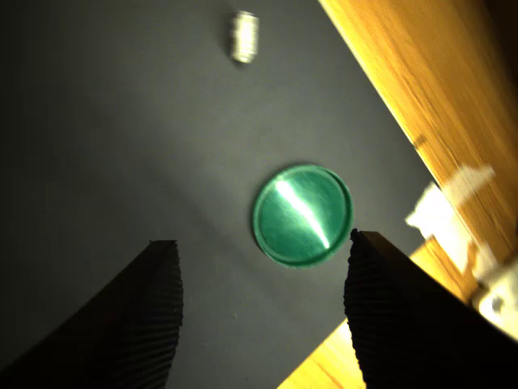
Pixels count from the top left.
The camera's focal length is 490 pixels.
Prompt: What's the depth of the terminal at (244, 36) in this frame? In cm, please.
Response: 28.2 centimeters

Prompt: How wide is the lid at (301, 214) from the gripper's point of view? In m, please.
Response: 0.070 meters

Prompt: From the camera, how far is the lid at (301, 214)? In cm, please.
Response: 32.6 centimeters

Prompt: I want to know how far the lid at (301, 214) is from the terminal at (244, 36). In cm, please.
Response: 11.8 centimeters

